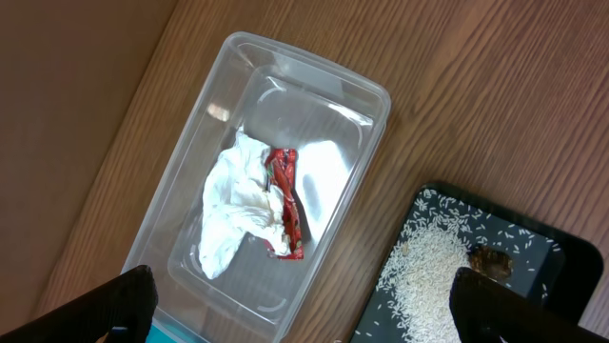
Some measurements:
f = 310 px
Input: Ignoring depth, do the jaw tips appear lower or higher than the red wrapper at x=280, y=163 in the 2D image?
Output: Lower.
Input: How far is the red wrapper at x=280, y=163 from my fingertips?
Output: 298 millimeters.
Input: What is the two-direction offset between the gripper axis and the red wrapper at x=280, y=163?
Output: Left 29 millimeters; down 82 millimeters.
